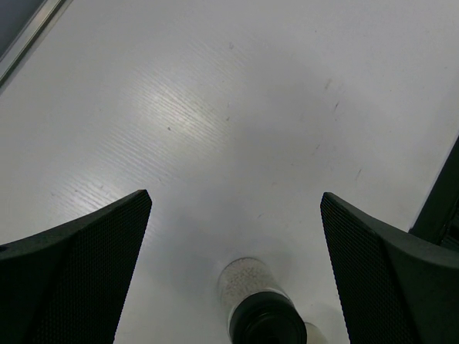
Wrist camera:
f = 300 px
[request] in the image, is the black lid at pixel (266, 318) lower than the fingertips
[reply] yes
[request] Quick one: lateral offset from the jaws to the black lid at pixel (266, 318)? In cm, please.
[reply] right 2.3 cm
